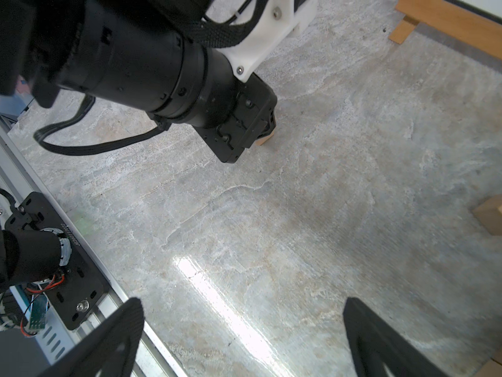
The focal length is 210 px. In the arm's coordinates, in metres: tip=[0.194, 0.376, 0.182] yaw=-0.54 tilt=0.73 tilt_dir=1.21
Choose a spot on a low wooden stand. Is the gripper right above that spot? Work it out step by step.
Low wooden stand: at (489, 33)
Spot straight below the gripper: (272, 270)
Offset right in the image ≈ 0.223 m
Offset up in the image ≈ 0.215 m
Image right, in the arm's axes = (cos(yaw), sin(yaw)) = (cos(-0.54), sin(-0.54)) = (0.858, -0.514)
Image up, in the arm's axes = (-sin(yaw), cos(yaw)) = (0.514, 0.858)
Move = offset right × image right + offset up × image up = 0.223 × (0.858, -0.514) + 0.215 × (0.514, 0.858) = (0.302, 0.070) m
New position = tip + move = (0.194, 0.376) + (0.302, 0.070) = (0.496, 0.446) m
Distance to move = √(0.302² + 0.070²) = 0.310 m
Lined up (within 0.02 m)? 0.310 ≥ 0.02, so no
